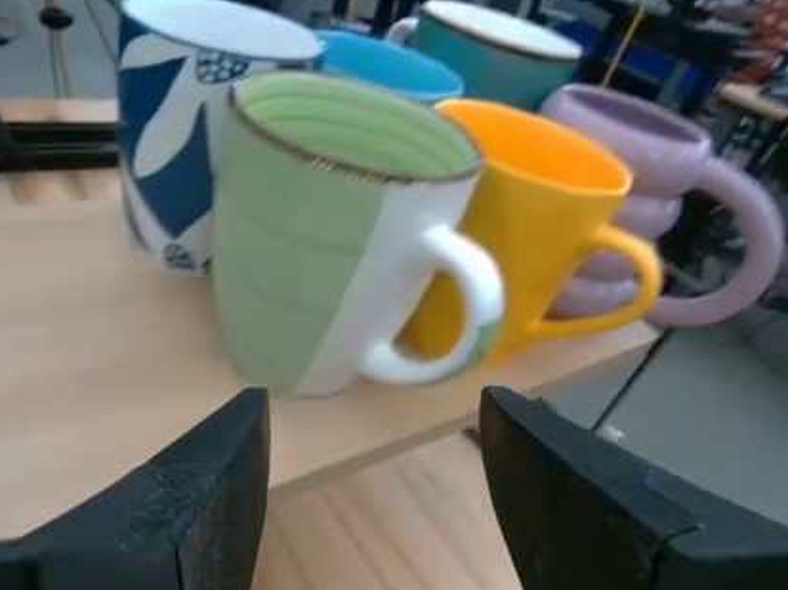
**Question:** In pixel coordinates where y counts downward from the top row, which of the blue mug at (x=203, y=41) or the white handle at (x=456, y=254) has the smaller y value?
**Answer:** the blue mug

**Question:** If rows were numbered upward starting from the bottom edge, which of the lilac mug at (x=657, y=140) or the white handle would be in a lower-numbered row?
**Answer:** the white handle

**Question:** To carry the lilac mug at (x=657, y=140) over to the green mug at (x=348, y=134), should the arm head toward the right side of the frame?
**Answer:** no

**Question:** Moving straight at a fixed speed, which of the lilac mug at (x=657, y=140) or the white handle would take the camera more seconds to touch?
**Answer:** the lilac mug

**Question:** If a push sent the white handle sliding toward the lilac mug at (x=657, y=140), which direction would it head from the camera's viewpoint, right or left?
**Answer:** right

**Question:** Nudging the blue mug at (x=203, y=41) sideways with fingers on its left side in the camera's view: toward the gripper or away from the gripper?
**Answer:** toward the gripper

